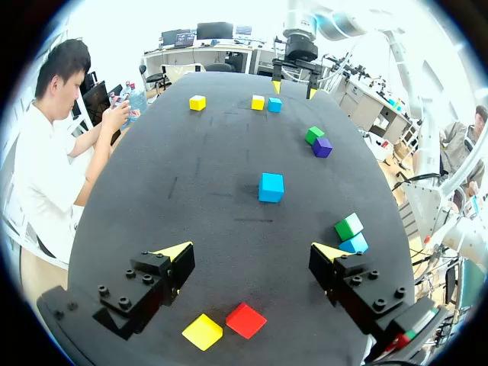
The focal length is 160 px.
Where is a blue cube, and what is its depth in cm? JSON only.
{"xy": [271, 184], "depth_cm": 22.2}
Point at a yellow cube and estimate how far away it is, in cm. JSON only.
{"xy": [197, 102], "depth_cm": 34.2}
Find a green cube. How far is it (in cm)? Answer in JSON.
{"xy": [349, 226], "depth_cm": 20.1}
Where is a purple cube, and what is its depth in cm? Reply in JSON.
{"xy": [322, 146], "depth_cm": 29.5}
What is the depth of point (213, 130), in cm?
32.1
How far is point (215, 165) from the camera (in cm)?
26.6
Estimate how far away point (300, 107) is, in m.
0.45
